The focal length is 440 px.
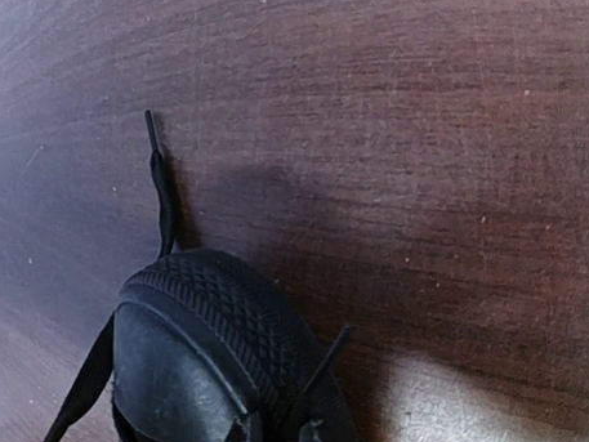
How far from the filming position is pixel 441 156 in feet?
0.349

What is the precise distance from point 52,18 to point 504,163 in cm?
26.2

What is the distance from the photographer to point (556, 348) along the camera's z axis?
9.2 cm

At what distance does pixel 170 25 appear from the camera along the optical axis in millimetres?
160

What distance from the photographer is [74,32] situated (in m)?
0.206

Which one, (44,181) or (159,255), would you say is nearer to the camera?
(159,255)

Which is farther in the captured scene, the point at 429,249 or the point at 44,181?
the point at 44,181

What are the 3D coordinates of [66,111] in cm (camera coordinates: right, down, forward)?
(-12.4, -5.9, 21.1)

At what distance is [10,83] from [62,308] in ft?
0.573

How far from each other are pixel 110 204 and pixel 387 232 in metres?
0.132

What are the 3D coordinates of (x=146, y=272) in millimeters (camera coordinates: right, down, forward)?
(-40, 14, 114)

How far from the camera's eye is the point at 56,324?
0.776ft

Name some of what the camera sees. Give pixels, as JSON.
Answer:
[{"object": "thin lace", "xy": [321, 371]}]

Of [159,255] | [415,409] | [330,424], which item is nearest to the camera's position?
[330,424]

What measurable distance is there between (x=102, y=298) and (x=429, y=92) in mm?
175

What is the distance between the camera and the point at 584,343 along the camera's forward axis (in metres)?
0.088

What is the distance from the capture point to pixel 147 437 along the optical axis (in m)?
0.113

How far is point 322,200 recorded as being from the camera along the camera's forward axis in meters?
0.127
